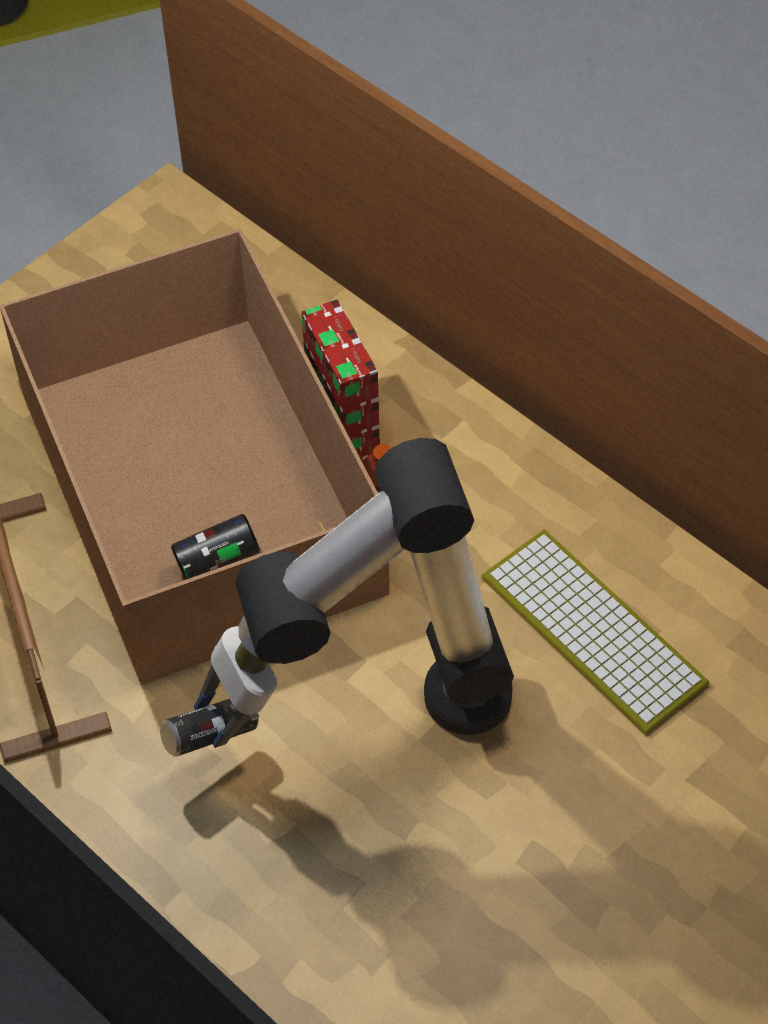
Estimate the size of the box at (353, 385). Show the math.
Actual size ≈ 22.7 cm
Endpoints: (313, 307), (379, 435)
Size in the image = √((379 − 313)² + (435 − 307)²) = 144 px
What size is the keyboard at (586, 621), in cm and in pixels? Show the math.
Actual size ≈ 35.7 cm
Endpoints: (513, 551), (677, 708)
Size in the image = √((677 − 513)² + (708 − 551)²) = 227 px
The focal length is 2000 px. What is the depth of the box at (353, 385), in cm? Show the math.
Depth = focal length × actual size / size in the image = 2000 × 22.7 / 144 = 315.3 cm
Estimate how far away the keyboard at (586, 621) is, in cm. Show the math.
Depth = focal length × actual size / size in the image = 2000 × 35.7 / 227 = 314.5 cm
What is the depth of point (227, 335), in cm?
333.6
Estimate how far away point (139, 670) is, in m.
2.923
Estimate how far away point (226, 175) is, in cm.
353.0
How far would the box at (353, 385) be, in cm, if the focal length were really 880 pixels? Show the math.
Depth = focal length × actual size / size in the image = 880 × 22.7 / 144 = 138.7 cm
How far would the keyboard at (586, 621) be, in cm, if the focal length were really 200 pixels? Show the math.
Depth = focal length × actual size / size in the image = 200 × 35.7 / 227 = 31.5 cm
